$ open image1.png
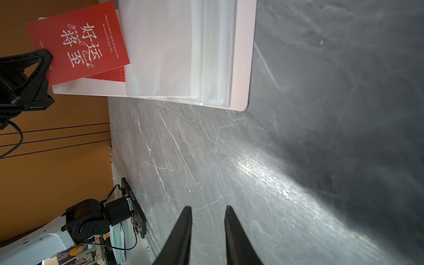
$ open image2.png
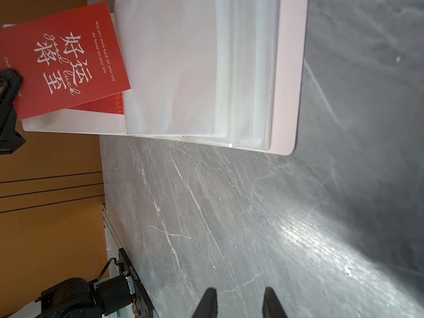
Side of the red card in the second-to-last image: left.
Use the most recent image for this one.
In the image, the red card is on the left.
